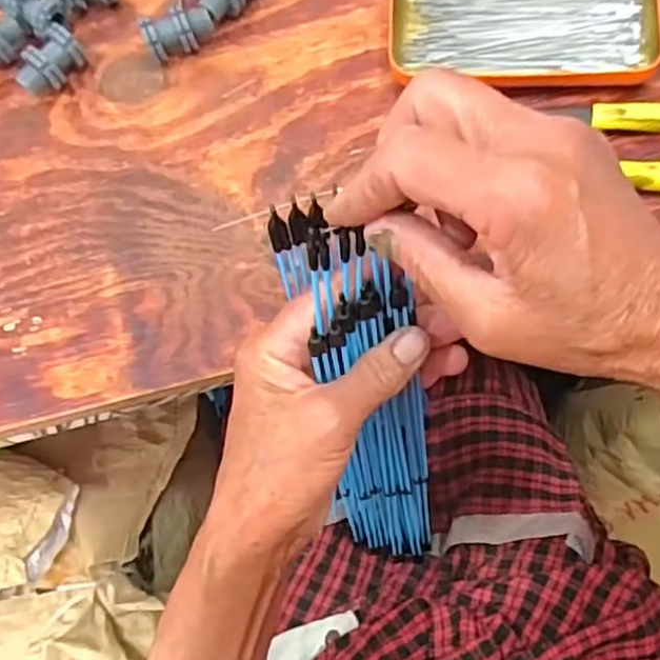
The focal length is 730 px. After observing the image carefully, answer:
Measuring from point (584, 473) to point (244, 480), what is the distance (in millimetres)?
670

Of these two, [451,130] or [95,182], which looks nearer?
[451,130]

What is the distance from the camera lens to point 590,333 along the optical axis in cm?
23.8

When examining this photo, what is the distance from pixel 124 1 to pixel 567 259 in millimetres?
347

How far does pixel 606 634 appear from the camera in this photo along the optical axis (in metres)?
0.453

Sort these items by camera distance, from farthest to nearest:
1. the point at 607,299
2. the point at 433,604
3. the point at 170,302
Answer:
the point at 433,604
the point at 170,302
the point at 607,299

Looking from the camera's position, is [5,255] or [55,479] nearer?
[5,255]

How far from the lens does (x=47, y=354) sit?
394 millimetres

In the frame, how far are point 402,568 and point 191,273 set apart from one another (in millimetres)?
290

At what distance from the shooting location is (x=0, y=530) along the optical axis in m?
0.617

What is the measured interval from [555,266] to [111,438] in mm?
587

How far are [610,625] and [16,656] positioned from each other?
0.677 meters

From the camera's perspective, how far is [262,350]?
12.62 inches

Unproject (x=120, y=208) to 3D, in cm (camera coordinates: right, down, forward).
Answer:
(-11.2, -6.4, 41.4)

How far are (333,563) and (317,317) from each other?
0.940 ft

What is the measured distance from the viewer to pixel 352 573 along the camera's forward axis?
0.539 metres

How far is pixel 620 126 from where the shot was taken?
0.380m

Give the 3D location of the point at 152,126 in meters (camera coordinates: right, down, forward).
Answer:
(-0.097, -0.112, 0.428)

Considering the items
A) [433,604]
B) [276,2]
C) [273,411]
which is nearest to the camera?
[273,411]

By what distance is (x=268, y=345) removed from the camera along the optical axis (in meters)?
0.319

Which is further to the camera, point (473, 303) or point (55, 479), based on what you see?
point (55, 479)

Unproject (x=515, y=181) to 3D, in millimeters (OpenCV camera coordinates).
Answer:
(58, -46, 225)

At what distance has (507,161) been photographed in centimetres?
22.9
